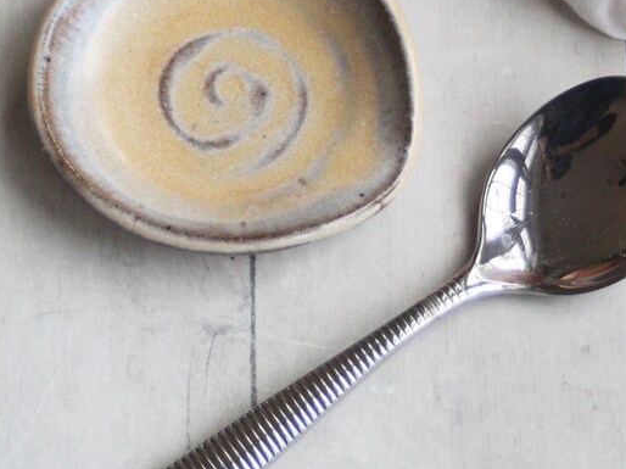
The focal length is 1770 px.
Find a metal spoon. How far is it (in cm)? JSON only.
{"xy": [524, 243], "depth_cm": 43.7}
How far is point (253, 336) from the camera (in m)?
0.432
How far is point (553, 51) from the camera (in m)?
0.462
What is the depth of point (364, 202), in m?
0.427
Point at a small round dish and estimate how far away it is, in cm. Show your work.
Location: (227, 84)
Opposite edges: (33, 55), (417, 106)
Apparent size = sqrt((417 - 33)^2 + (106 - 55)^2) = 387 px
True size ≈ 9.7 cm
Depth = focal length * true size / apparent size = 1770 * 9.7 / 387 = 44.4 cm
